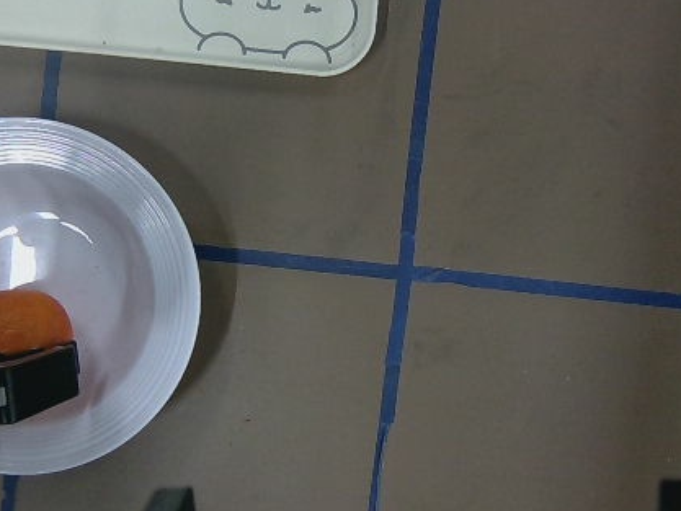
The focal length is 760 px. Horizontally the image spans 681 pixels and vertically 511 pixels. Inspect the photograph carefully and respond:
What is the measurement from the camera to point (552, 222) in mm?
504

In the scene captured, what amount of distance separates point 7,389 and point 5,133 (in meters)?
0.170

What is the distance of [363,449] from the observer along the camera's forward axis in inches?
20.30

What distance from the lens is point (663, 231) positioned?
503 mm

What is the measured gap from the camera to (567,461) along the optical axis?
20.26 inches

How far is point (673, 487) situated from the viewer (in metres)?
0.141

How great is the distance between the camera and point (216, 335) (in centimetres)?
51.2

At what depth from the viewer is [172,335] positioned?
485 mm

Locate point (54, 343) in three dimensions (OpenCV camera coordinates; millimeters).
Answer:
(-171, 53, 462)

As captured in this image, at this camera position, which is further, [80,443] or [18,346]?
[80,443]

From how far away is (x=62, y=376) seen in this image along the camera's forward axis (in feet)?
1.418

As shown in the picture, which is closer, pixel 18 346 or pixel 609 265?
pixel 18 346

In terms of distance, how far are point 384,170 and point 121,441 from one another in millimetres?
242

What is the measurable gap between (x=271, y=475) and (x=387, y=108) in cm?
25.8

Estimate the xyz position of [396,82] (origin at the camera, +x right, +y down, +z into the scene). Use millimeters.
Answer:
(37, -115, 498)

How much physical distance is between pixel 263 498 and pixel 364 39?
0.313m

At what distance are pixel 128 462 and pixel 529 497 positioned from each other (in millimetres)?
271

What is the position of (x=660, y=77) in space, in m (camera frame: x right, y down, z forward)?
(0.214, -0.119, 0.496)

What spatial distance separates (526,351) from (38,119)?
0.346 metres

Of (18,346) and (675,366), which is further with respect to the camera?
(675,366)

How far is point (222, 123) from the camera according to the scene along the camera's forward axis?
501 millimetres
